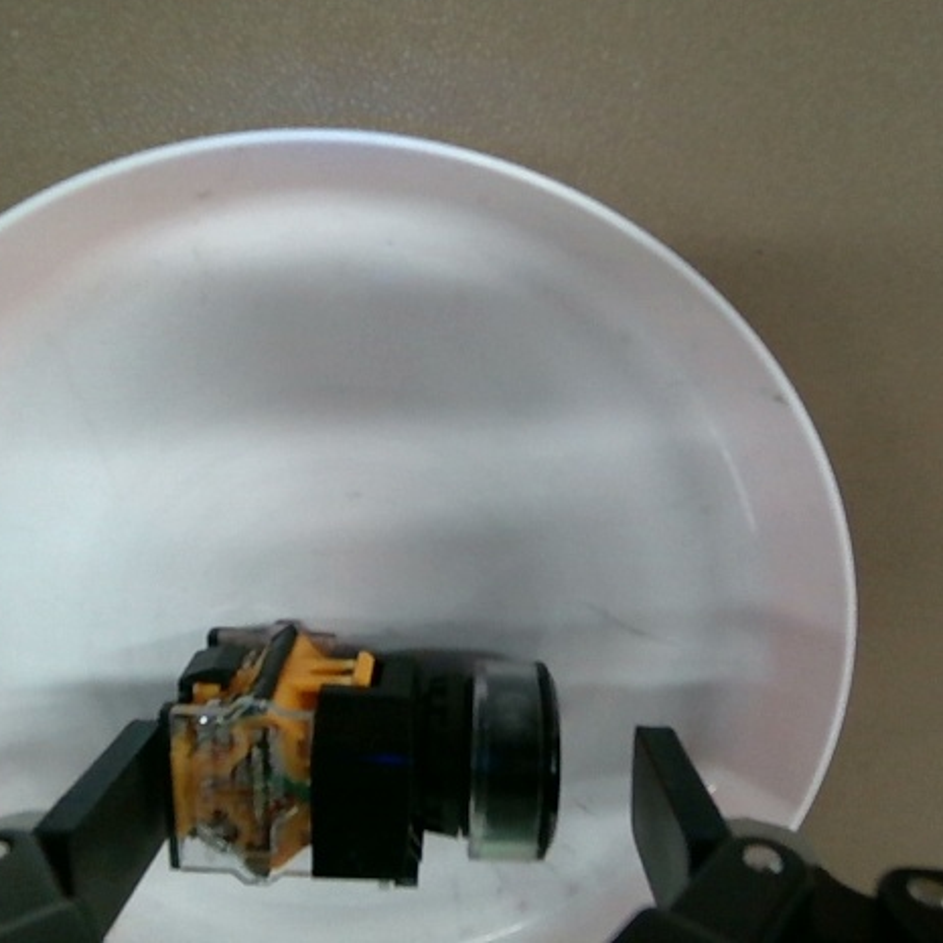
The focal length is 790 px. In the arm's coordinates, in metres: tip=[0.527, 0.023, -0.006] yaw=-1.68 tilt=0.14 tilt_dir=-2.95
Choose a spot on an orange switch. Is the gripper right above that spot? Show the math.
Orange switch: at (295, 751)
Spot straight below the gripper: (409, 745)
Gap right in the image ≈ -0.018 m
Gap up in the image ≈ 0.020 m
Image right, in the arm's axes = (cos(yaw), sin(yaw)) = (cos(-1.68), sin(-1.68)) = (-0.109, -0.994)
Image up, in the arm's axes = (-sin(yaw), cos(yaw)) = (0.994, -0.109)
Move = gap right × image right + gap up × image up = -0.018 × (-0.109, -0.994) + 0.020 × (0.994, -0.109) = (0.022, 0.016) m
Target = tip + move = (0.527, 0.023) + (0.022, 0.016) = (0.549, 0.039) m
Length of the move = √(0.022² + 0.016²) = 0.027 m
Lined up (within 0.02 m)? 0.027 ≥ 0.02, so no
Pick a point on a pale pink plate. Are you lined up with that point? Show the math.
Pale pink plate: at (315, 376)
Spot straight below the gripper: (409, 745)
Gap right in the image ≈ -0.015 m
Gap up in the image ≈ 0.078 m
Image right, in the arm's axes = (cos(yaw), sin(yaw)) = (cos(-1.68), sin(-1.68)) = (-0.109, -0.994)
Image up, in the arm's axes = (-sin(yaw), cos(yaw)) = (0.994, -0.109)
Move = gap right × image right + gap up × image up = -0.015 × (-0.109, -0.994) + 0.078 × (0.994, -0.109) = (0.079, 0.006) m
Target = tip + move = (0.527, 0.023) + (0.079, 0.006) = (0.606, 0.029) m
Length of the move = √(0.079² + 0.006²) = 0.079 m
Lined up (within 0.02 m)? 0.079 ≥ 0.02, so no
